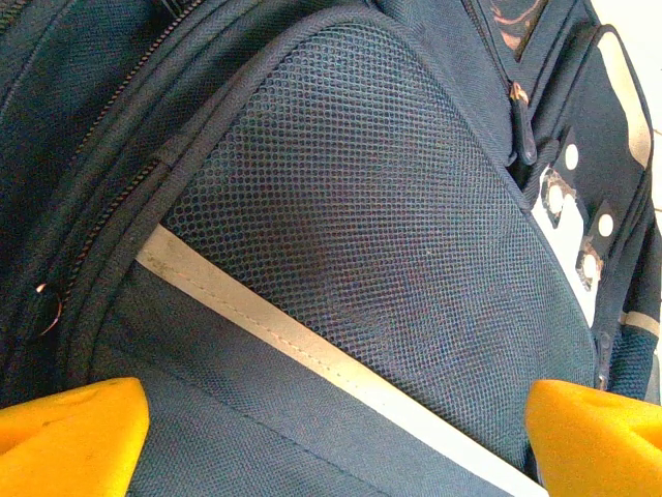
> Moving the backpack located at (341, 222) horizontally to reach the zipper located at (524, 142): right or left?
right
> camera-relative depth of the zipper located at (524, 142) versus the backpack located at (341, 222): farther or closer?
farther
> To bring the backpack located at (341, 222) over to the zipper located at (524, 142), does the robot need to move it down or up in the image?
up
